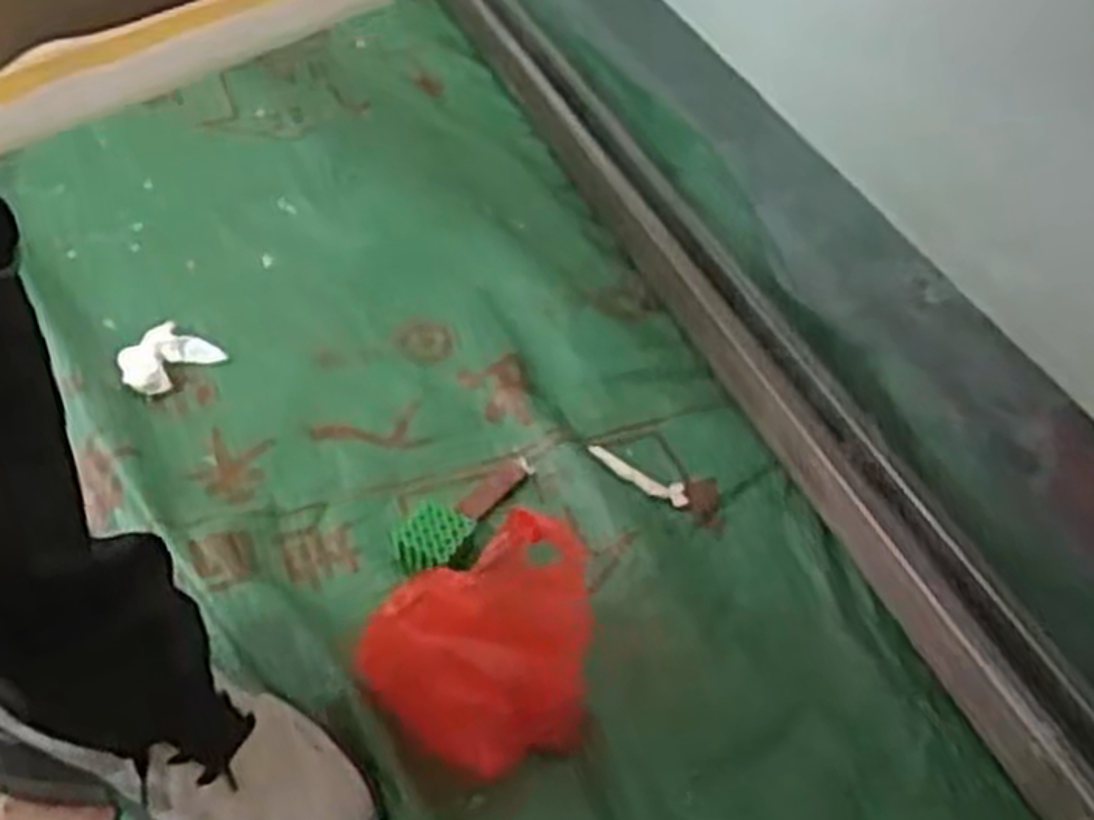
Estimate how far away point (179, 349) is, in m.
1.00
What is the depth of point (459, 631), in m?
0.71
